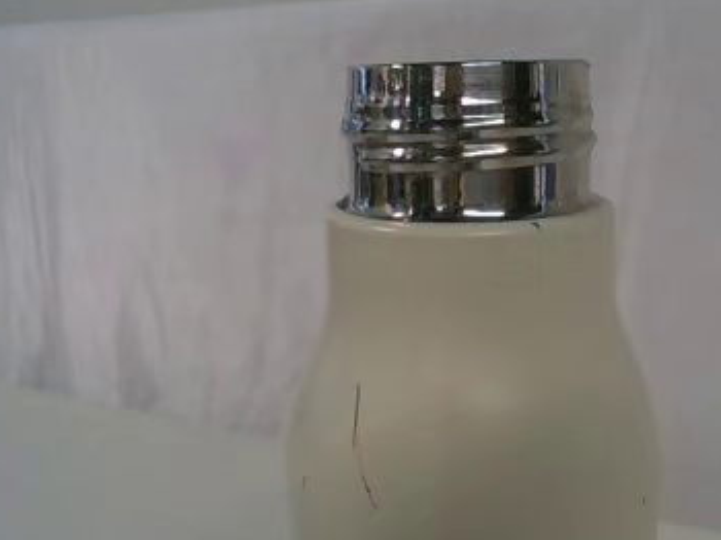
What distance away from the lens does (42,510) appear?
50.2 cm

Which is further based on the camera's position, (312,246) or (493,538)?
(312,246)

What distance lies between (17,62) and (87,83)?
8.4cm

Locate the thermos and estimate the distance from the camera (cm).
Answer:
[476,510], 11.6 cm

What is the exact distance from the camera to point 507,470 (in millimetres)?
115

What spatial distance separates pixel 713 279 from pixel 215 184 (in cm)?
37.9

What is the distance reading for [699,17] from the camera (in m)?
0.448

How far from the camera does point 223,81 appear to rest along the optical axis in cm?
63.6

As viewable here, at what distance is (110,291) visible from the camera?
734mm

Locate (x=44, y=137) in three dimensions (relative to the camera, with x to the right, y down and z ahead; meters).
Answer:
(-0.271, -0.113, 0.747)

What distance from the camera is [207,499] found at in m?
0.506

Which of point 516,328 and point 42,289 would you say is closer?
point 516,328

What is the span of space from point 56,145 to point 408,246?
686 mm

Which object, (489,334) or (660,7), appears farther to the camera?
(660,7)

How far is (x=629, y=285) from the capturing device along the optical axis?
0.489 metres

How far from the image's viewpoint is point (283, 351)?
645 mm

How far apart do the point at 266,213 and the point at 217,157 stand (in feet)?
0.199

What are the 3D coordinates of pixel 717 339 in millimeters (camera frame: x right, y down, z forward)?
(213, 41, 464)
